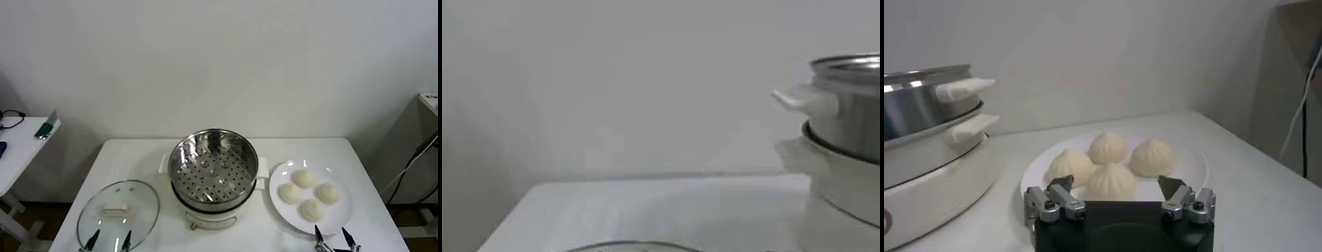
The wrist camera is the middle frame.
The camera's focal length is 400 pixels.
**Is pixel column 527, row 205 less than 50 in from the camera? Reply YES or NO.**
YES

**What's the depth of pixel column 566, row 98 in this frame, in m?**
0.70 m from the camera.

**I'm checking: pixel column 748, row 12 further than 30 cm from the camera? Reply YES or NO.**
YES

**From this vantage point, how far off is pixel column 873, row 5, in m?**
It's about 0.65 m away.

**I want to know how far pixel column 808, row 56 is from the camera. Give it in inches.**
Somewhere near 26 in.

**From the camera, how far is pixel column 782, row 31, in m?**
Somewhere near 0.66 m.

